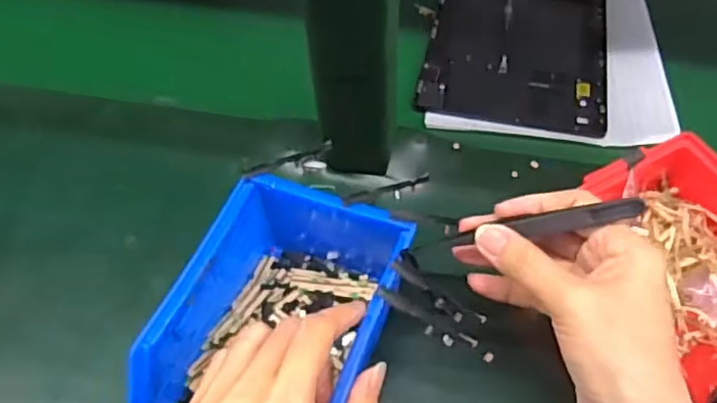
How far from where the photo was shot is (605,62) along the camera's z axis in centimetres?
52.4

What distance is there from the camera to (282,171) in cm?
45.9

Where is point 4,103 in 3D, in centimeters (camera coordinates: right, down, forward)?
(-27.7, -7.9, 53.2)

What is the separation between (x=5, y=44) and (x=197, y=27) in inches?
13.39

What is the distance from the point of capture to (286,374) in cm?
27.9

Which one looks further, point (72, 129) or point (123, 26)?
point (123, 26)

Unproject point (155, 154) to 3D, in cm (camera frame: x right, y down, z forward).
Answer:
(-14.8, -3.6, 48.7)

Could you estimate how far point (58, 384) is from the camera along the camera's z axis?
1.276 ft

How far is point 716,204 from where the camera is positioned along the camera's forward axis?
1.265 feet

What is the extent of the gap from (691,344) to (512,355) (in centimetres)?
10.9

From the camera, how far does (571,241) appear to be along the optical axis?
1.032 ft

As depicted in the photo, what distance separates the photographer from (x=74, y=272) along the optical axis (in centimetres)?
44.0

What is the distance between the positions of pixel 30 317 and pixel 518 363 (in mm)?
298

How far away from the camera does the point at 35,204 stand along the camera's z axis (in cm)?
47.1

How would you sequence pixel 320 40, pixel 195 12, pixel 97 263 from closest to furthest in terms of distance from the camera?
pixel 320 40
pixel 97 263
pixel 195 12

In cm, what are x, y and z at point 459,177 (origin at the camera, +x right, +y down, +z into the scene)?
(7.4, -1.8, 45.9)

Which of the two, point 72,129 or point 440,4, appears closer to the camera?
point 72,129

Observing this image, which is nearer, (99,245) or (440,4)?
(99,245)

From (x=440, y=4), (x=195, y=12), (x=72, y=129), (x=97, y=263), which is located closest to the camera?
(x=97, y=263)

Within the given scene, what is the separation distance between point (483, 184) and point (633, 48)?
208 millimetres

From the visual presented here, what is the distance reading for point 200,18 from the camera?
3.306 ft

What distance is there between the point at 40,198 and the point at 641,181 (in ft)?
1.349

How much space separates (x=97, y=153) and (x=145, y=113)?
0.045 meters
